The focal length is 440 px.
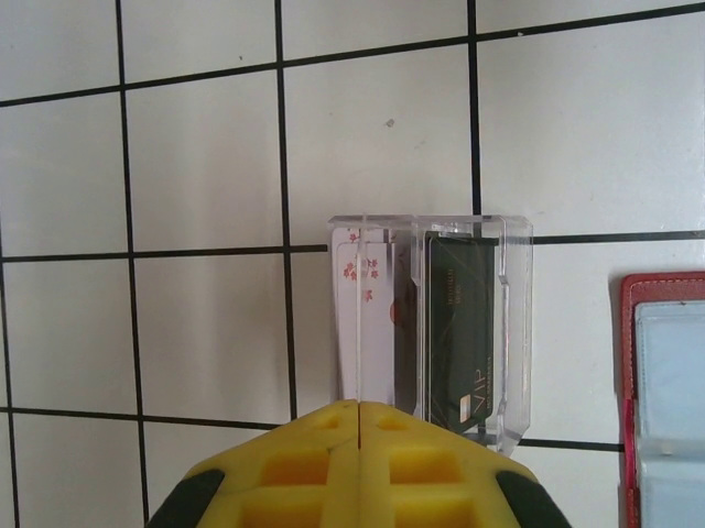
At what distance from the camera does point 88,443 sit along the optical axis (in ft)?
0.899

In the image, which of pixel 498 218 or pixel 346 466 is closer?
pixel 346 466

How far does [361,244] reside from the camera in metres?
0.169

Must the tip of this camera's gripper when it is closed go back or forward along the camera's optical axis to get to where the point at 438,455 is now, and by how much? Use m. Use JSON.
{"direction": "back", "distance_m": 0.024}

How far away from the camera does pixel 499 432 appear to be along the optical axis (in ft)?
0.698

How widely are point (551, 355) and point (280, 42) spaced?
21.4 centimetres

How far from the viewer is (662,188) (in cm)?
19.6

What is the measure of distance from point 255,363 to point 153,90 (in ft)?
0.553

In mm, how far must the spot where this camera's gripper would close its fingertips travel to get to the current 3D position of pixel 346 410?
11

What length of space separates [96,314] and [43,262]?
1.99 inches

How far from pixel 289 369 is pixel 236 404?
0.040 metres

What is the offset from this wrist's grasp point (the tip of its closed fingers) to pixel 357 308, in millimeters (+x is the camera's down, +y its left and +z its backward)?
(-18, -1, -78)

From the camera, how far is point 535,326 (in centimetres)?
21.1

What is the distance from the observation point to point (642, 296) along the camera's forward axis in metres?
0.196

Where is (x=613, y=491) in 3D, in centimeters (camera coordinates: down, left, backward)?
(10.7, -12.5, -20.6)

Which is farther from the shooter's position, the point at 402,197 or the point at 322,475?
the point at 402,197

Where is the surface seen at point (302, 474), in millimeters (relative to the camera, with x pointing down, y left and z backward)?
(34, 8, -70)

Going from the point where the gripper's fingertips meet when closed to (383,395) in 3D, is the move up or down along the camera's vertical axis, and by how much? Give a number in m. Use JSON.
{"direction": "down", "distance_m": 0.021}

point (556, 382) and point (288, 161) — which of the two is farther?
point (288, 161)

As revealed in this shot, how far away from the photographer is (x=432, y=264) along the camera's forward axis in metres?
0.168

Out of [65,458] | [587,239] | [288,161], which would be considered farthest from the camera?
[65,458]

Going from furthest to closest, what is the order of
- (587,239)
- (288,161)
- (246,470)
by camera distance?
(288,161)
(587,239)
(246,470)

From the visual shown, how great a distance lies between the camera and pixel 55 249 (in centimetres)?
27.2

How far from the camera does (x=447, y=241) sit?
176 millimetres

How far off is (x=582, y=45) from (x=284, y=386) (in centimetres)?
22.6

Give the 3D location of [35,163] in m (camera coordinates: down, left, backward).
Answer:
(-0.065, 0.199, -0.272)

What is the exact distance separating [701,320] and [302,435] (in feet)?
0.650
